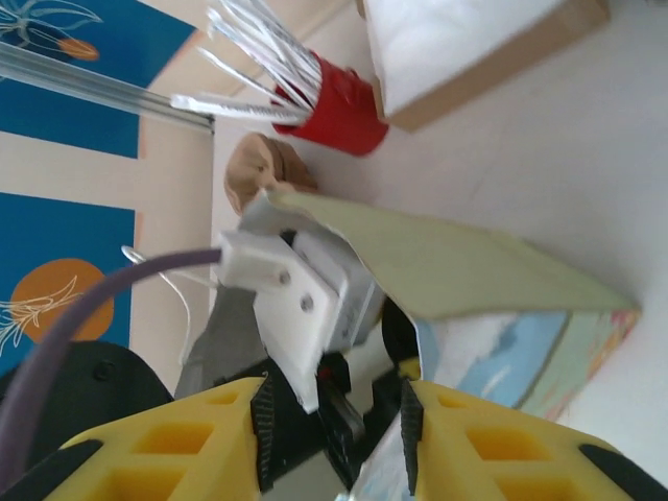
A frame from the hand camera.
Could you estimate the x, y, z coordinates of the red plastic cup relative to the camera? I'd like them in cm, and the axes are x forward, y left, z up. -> (46.1, -1.5, 14.4)
